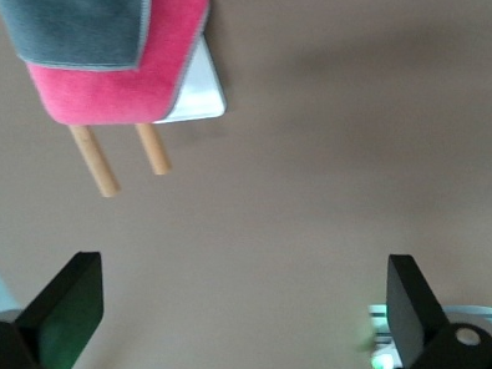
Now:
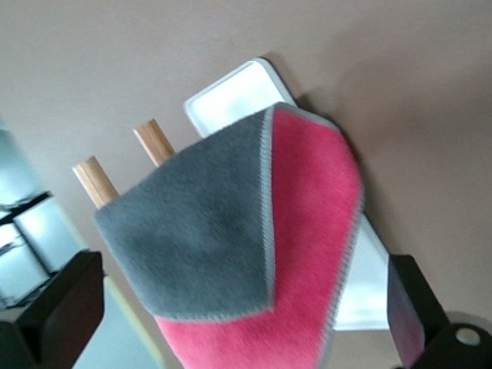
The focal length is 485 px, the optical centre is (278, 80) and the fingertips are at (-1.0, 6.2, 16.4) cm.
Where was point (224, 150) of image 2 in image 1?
out of view
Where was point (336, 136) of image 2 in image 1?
out of view
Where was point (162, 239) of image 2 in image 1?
out of view
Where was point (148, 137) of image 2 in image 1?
out of view
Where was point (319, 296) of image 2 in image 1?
[173, 67]
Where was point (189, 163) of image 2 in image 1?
out of view
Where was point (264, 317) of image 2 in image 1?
[131, 75]
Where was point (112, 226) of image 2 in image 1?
out of view
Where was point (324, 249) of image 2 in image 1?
[178, 37]
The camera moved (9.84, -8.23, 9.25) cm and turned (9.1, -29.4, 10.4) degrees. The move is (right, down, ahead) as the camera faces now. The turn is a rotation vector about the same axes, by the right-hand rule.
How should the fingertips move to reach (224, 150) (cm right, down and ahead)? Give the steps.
In image 1: out of view, so can't triangulate
Depth by eye: about 28.7 cm
Right of the camera = (x - centre x) * depth / focal length = (224 - 278) * 28.7 / 485 = -3.2 cm
Down from the camera = (y - centre y) * depth / focal length = (150 - 80) * 28.7 / 485 = 4.1 cm
From the fingertips = (right, down, depth) - fingertips = (-3.2, 4.1, 28.7) - (-1.0, 6.2, 16.4) = (-2.2, -2.1, 12.3) cm
Between the fingers? no
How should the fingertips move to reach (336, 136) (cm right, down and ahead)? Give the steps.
In image 1: out of view, so can't triangulate
Depth by eye: about 32.7 cm
Right of the camera = (x - centre x) * depth / focal length = (336 - 278) * 32.7 / 485 = 3.9 cm
Down from the camera = (y - centre y) * depth / focal length = (136 - 80) * 32.7 / 485 = 3.8 cm
From the fingertips = (right, down, depth) - fingertips = (3.9, 3.8, 32.7) - (-1.0, 6.2, 16.4) = (4.9, -2.4, 16.3) cm
Between the fingers? no
